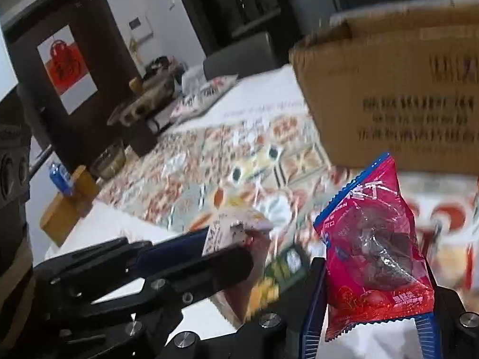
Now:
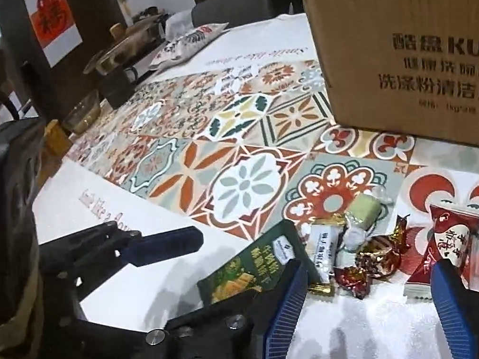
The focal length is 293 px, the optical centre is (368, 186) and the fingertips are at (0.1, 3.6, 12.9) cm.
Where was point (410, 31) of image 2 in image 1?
[373, 97]
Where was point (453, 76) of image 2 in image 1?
[409, 125]
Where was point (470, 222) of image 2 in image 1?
[427, 233]
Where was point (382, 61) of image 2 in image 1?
[356, 119]
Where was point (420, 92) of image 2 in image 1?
[388, 139]
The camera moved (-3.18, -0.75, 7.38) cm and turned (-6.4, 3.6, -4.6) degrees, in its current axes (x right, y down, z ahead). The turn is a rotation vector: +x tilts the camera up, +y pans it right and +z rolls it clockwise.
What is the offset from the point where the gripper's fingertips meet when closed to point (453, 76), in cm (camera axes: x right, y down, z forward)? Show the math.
In image 1: (409, 125)
Lens distortion: too large to triangulate
Depth ≈ 18.7 cm
Right of the camera ≈ 5.9 cm
Down from the camera ≈ -7.6 cm
Offset = (right, down, depth) − fingertips = (5.9, -7.6, 18.7) − (0.1, 3.6, 12.9) = (5.8, -11.2, 5.8) cm
Is that point where the fingertips would close? no
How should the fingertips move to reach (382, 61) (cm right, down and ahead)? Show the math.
In image 1: (356, 119)
Lens distortion: small
Corrected for the turn = (356, 119) rotated by (6.4, -3.6, 4.6) degrees = (344, 82)
Disparity in x = 344 − 382 = -38 px
Pixels from centre = 344 − 368 = -24 px
Depth = (focal length × move right − pixels from centre × move ahead) ÷ disparity = (293 × (-3.18) − (-24) × 7.38) ÷ (-38) = (-931.74 − (-177.12)) ÷ (-38) = -754.62 ÷ (-38) = 19.9 cm
Right of the camera ≈ 1.0 cm
Down from the camera ≈ -9.1 cm
Offset = (right, down, depth) − fingertips = (1.0, -9.1, 19.9) − (0.1, 3.6, 12.9) = (0.9, -12.7, 7.0) cm
Is that point where the fingertips would close? no
